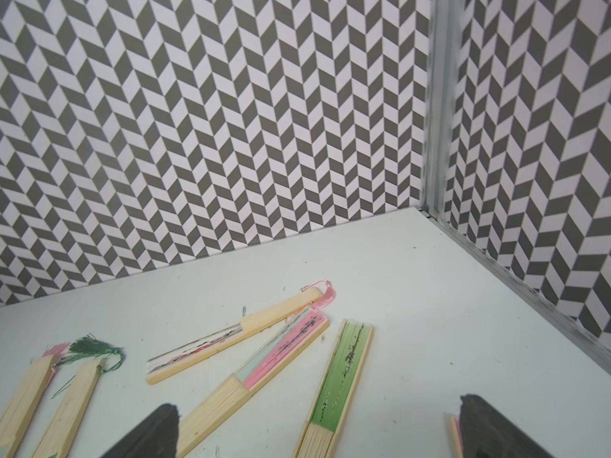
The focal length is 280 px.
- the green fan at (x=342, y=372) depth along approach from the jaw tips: 4.7 inches
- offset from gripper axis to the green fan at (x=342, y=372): right 2.0 inches, down 4.7 inches
